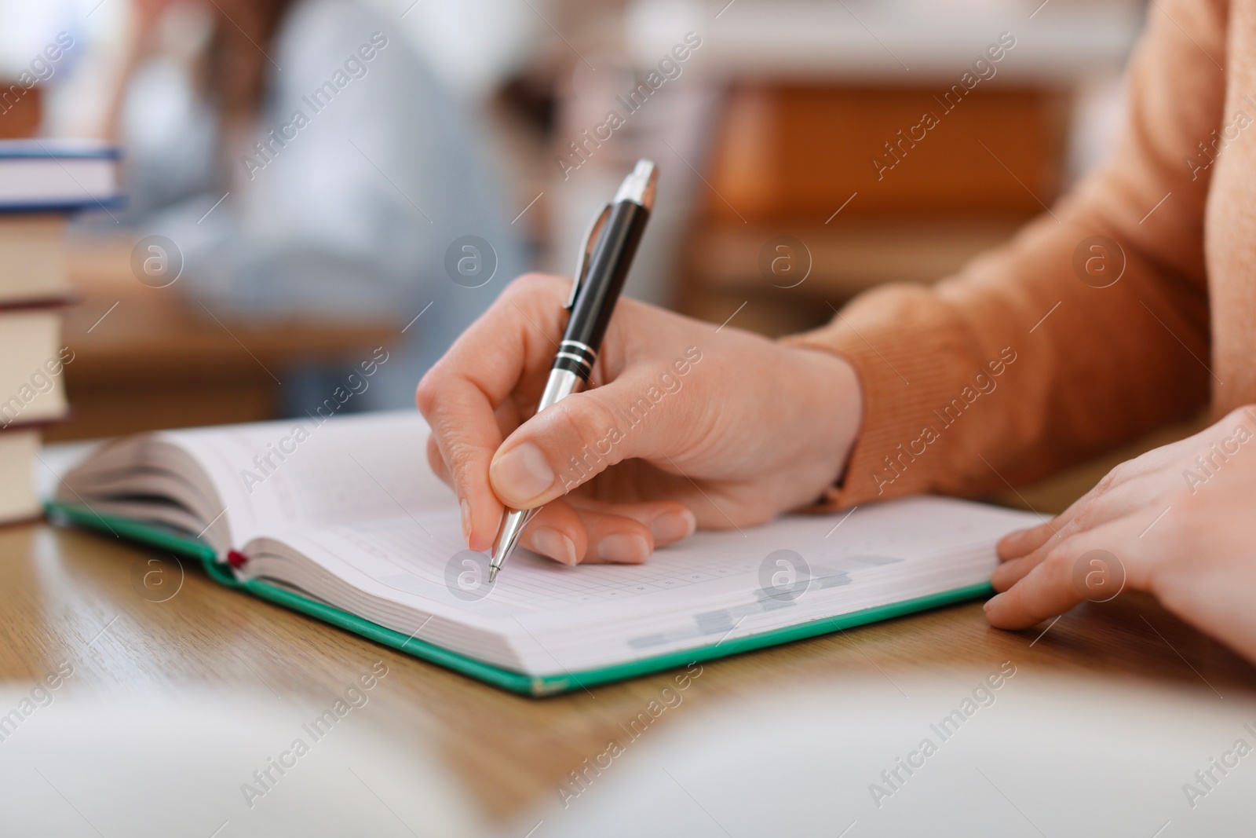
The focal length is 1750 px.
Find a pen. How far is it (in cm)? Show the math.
Position in the image: (590, 313)
Endpoints: (489, 580), (644, 159)
Span in pixels = sqrt((644 - 489)**2 + (580 - 159)**2) = 449 px
Real span ~ 13.1 cm
Distance = focal length * real span / span in pixels = 1750 * 13.1 / 449 = 51.1 cm
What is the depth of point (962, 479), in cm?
59.0
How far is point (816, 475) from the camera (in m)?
0.55
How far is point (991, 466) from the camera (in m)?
0.60
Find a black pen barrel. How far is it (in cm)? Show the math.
Position in the image: (602, 288)
Endpoints: (571, 371), (633, 201)
Span in pixels = sqrt((633 - 571)**2 + (371 - 201)**2) = 181 px
Real span ~ 5.3 cm
Distance = focal length * real span / span in pixels = 1750 * 5.3 / 181 = 51.2 cm
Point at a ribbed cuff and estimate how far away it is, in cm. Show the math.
Position in the image: (897, 389)
Endpoints: (887, 498), (904, 287)
Span in pixels = sqrt((904 - 887)**2 + (498 - 287)**2) = 212 px
Real span ~ 7.0 cm
Distance = focal length * real span / span in pixels = 1750 * 7.0 / 212 = 57.8 cm
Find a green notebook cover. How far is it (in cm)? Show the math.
Position in the image: (475, 666)
Endpoints: (53, 515), (987, 590)
Span in pixels = sqrt((987 - 53)**2 + (590 - 515)**2) = 937 px
Real span ~ 24.4 cm
Distance = focal length * real span / span in pixels = 1750 * 24.4 / 937 = 45.6 cm
